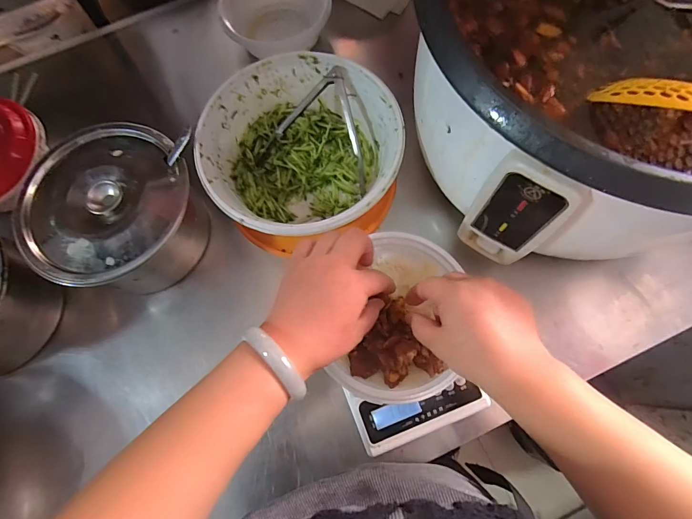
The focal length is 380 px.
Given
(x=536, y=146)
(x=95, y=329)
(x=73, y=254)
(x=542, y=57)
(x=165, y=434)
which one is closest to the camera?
(x=165, y=434)

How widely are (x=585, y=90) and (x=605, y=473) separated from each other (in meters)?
0.32

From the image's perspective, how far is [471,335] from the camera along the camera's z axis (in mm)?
277

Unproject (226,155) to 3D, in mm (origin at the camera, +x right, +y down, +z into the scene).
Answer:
(-155, -134, 491)

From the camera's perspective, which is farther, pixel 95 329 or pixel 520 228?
pixel 95 329

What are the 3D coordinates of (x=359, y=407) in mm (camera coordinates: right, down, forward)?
(15, 166, 424)

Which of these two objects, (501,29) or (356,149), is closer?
(501,29)

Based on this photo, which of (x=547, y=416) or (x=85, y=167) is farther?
(x=85, y=167)

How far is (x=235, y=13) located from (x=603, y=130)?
55.4cm

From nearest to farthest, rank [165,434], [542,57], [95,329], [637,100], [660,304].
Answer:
[165,434] < [637,100] < [542,57] < [660,304] < [95,329]

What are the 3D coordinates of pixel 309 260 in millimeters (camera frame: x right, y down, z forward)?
(-30, 1, 314)

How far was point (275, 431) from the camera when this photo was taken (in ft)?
1.46

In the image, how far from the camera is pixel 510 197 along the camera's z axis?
0.34 metres

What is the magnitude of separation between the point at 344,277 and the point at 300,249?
52mm

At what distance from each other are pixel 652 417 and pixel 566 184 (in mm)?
1000

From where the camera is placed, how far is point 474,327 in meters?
0.28

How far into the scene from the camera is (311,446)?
44.3cm

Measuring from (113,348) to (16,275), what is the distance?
134 millimetres

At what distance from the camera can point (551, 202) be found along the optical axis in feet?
1.02

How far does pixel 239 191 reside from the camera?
0.50 metres

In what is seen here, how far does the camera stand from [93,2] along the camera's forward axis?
647 millimetres

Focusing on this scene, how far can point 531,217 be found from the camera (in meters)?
0.34

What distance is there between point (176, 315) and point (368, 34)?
549 millimetres
